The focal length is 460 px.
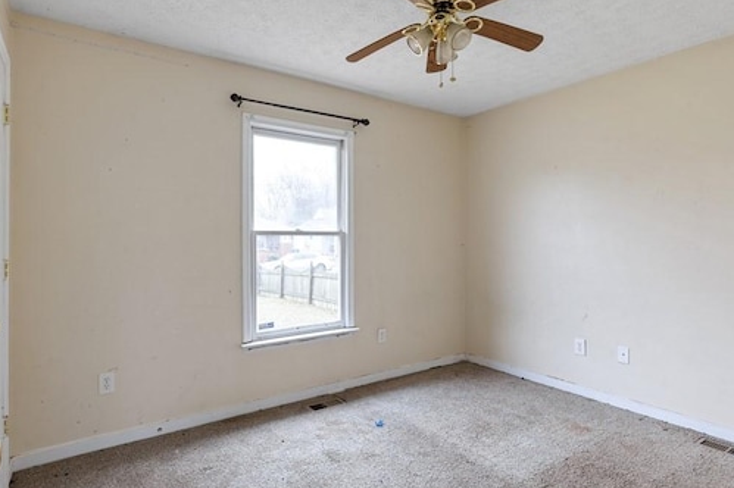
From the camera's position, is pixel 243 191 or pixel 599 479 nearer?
pixel 599 479

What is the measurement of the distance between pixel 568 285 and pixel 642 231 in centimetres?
71

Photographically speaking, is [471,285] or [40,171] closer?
[40,171]

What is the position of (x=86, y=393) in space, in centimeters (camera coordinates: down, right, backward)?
(86, -162, -262)

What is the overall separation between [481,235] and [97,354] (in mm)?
3289

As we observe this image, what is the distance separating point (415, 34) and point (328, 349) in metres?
2.44

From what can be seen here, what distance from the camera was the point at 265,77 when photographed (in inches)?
129

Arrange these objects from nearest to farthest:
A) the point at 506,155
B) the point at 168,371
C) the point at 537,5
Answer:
the point at 537,5 < the point at 168,371 < the point at 506,155

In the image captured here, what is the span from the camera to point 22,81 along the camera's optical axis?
240 centimetres

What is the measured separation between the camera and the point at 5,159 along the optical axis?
2.18m

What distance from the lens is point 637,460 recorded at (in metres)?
2.61

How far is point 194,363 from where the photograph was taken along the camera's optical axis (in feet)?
9.84

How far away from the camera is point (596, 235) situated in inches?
138

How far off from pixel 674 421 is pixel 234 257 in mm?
3138

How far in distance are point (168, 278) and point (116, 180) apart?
2.22 ft

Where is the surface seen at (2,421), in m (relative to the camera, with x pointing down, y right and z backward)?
(0.83, -1.72, -2.15)

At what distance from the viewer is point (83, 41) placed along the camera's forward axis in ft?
8.41

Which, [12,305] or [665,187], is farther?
[665,187]

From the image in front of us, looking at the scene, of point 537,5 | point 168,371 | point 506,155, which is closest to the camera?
point 537,5

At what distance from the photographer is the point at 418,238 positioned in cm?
423

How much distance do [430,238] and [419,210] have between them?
29cm

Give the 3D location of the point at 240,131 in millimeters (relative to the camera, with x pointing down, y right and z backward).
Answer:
(-792, -888, -3153)

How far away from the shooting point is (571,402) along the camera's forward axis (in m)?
3.47
